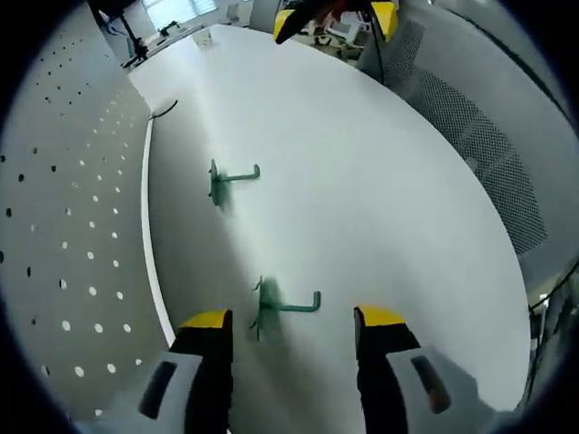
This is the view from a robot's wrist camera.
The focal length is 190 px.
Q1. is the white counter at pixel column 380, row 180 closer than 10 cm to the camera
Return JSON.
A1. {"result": false}

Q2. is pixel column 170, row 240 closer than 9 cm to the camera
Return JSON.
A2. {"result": false}

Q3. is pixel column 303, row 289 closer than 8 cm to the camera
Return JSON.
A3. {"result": false}

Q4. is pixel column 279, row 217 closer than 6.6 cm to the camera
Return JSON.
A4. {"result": false}

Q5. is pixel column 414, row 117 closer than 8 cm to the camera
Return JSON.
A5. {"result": false}

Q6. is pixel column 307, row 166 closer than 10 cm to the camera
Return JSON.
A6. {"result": false}

